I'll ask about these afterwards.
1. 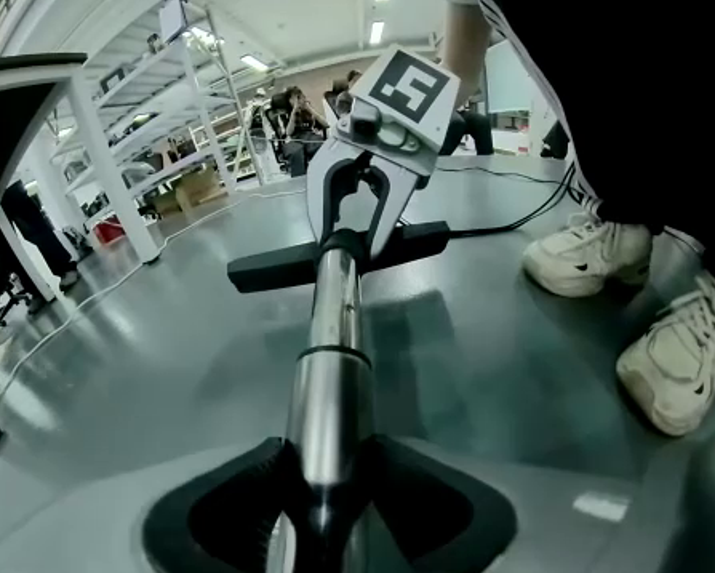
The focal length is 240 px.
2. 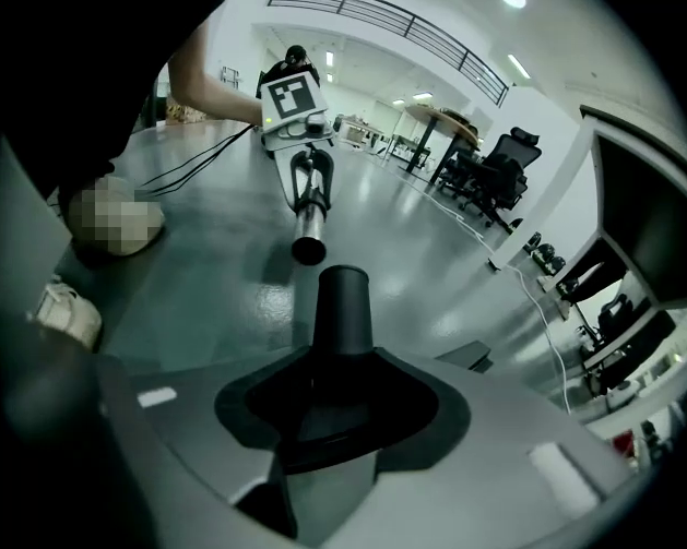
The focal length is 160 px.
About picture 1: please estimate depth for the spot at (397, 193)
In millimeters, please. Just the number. 235
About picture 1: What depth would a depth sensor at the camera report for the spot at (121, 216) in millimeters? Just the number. 534
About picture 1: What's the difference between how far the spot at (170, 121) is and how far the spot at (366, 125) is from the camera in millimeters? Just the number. 1070
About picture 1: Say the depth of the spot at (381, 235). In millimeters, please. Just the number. 241
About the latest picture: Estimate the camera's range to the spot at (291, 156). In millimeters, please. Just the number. 213
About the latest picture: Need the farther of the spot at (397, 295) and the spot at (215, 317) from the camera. spot at (397, 295)
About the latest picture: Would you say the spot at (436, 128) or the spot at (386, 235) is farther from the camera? spot at (436, 128)
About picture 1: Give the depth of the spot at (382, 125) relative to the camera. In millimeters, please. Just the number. 215
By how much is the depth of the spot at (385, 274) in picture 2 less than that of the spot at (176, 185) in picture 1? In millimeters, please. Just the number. 1283
